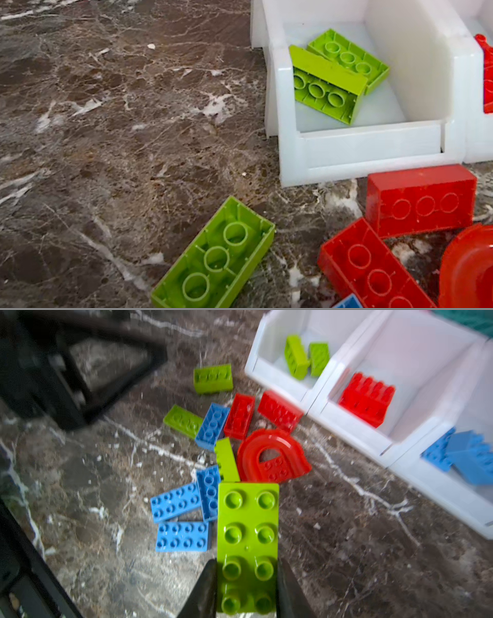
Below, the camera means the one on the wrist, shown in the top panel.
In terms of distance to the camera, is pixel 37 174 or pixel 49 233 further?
pixel 37 174

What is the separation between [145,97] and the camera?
0.326 meters

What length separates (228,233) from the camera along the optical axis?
0.801ft

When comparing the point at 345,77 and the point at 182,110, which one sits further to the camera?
the point at 182,110

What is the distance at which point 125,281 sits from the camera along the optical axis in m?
0.250

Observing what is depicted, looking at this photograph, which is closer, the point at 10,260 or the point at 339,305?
the point at 339,305

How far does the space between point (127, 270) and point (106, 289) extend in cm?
1.3

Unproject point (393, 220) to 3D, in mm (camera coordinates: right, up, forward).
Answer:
(88, -36, 249)

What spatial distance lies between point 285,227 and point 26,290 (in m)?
0.141

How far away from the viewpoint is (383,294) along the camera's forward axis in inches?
8.69

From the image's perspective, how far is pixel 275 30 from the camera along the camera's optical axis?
0.827 ft

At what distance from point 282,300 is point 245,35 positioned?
0.214 meters

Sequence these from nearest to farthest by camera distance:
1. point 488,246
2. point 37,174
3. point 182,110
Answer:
point 488,246 < point 37,174 < point 182,110

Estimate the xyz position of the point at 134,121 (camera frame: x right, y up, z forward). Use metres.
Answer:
(-0.077, 0.023, 0.313)

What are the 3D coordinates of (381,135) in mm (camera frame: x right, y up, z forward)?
(84, 11, 253)

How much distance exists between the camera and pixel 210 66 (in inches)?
13.61

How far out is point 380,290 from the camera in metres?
0.230

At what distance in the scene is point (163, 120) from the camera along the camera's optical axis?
0.314 metres

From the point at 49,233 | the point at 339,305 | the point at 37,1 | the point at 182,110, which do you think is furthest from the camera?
the point at 37,1

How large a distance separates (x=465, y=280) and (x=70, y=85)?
0.294 m

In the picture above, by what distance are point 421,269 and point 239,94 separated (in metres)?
0.172

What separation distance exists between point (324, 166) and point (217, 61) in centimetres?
14.4

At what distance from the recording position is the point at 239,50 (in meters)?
0.357
